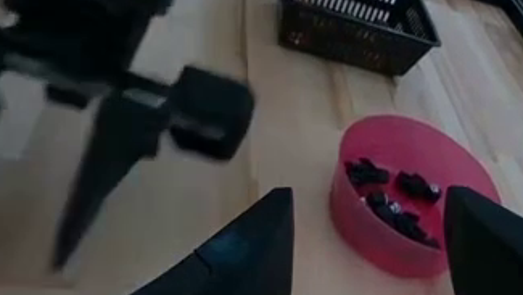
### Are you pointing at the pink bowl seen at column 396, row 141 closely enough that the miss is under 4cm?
No.

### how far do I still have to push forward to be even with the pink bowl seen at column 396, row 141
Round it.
I'd say 27cm.

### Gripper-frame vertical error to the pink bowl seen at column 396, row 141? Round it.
The gripper should go 10cm down.

